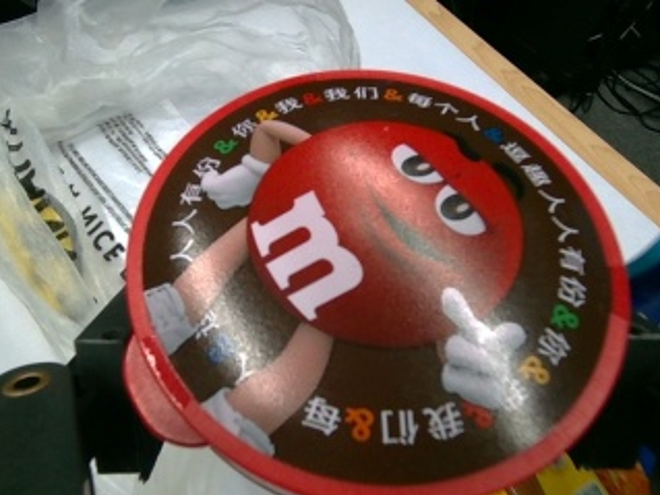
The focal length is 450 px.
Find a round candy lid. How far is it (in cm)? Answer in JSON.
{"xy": [377, 290], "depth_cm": 6.9}
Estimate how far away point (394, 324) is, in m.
0.067
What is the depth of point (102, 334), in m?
0.073
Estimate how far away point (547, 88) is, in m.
1.501
